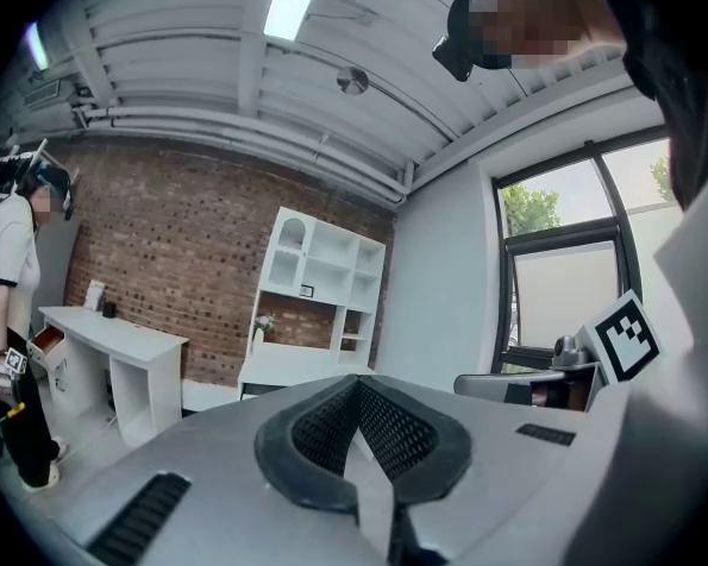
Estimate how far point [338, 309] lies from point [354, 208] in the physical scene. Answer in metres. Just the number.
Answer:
1.147
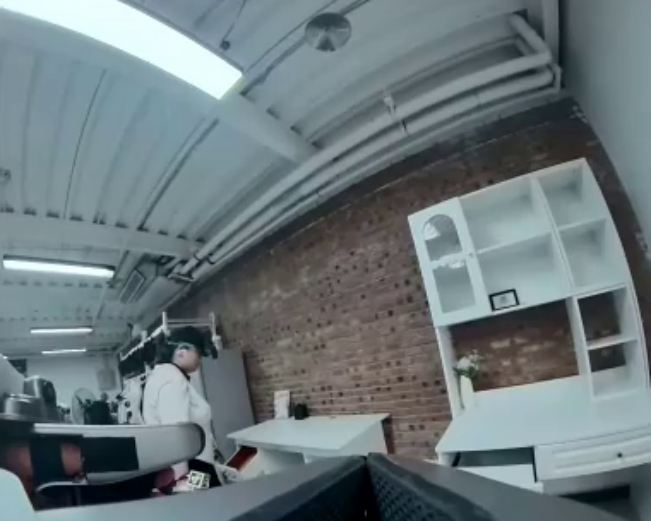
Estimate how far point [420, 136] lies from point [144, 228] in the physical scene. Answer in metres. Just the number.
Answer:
2.847
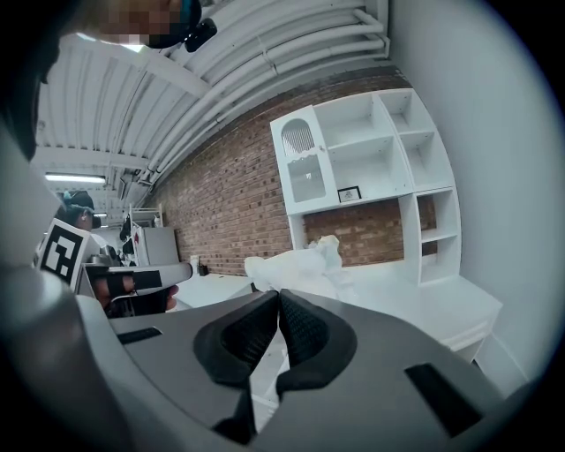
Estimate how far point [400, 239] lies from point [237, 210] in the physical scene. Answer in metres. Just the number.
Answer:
1.428
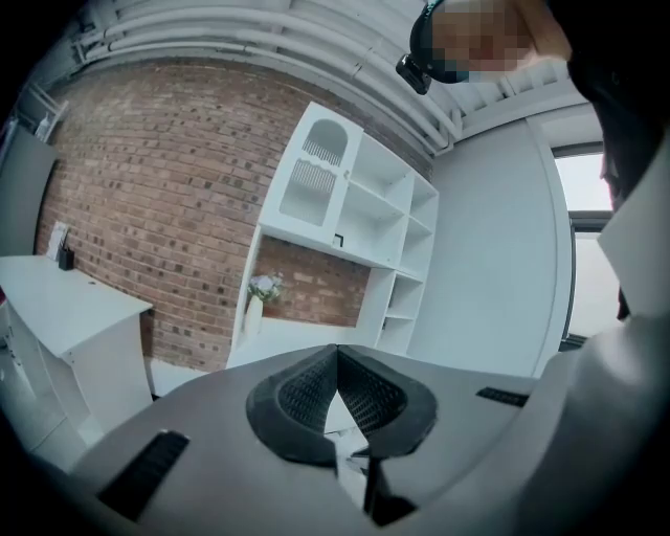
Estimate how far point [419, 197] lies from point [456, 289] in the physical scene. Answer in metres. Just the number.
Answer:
0.759
